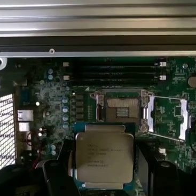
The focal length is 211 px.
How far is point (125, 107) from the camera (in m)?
0.337
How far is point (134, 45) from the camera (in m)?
0.184
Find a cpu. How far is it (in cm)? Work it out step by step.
Pixel: (104, 161)
Edges: (103, 188), (105, 124)
Span in pixels = √((105 - 103)² + (188 - 124)²) = 64 px
Physical span ≈ 4.2 cm
Depth = focal length · physical span / span in pixels = 211 · 4.2 / 64 = 13.8 cm
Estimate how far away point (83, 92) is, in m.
0.342
